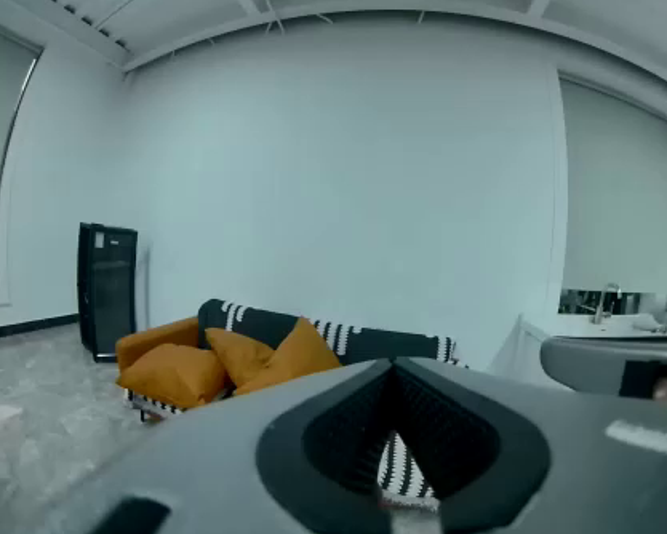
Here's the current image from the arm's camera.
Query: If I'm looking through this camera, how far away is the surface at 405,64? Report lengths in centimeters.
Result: I'd say 112.0 cm.
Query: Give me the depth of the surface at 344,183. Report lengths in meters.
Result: It's about 1.293 m away.
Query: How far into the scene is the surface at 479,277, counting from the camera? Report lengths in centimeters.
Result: 111.6 cm or so.
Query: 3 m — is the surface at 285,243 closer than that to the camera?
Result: Yes.
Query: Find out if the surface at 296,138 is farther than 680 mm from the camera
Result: Yes.
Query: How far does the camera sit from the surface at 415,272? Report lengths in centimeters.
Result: It's about 121.8 cm away.
